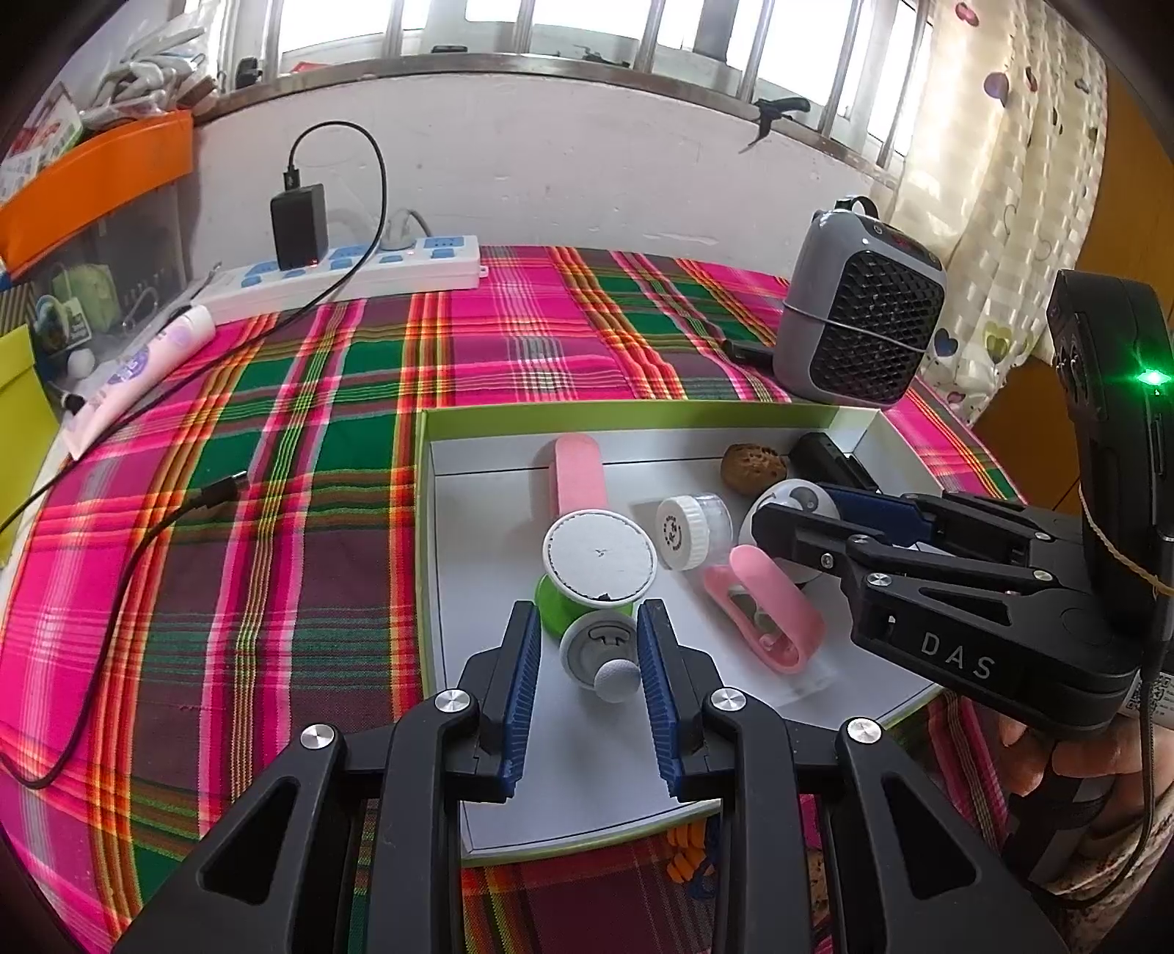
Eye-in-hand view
Would the camera flash's light be weaker by the time it reached the white lid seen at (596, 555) than at the power strip?
=> no
Which statement about distance from the camera is false: the power strip is nearer or the white lid is nearer?
=> the power strip is nearer
